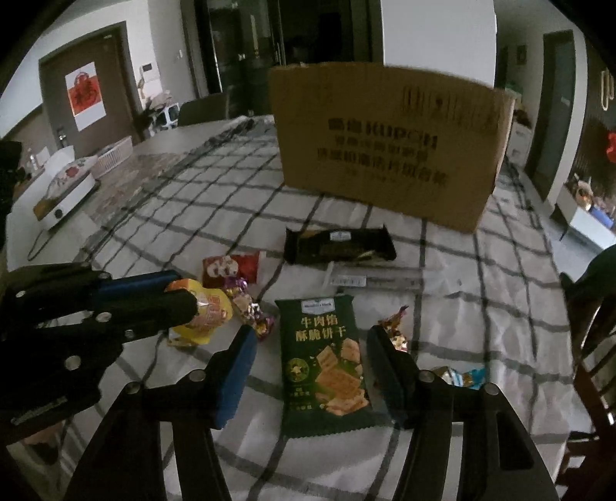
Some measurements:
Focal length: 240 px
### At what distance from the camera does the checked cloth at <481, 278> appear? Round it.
0.17m

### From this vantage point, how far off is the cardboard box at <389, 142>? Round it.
0.18m

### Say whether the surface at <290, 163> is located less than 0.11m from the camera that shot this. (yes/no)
no

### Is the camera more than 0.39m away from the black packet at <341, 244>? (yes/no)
no

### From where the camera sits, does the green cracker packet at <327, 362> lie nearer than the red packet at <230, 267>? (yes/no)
yes

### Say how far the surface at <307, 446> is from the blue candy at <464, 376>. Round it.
0.10m

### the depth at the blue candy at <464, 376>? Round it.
0.12m

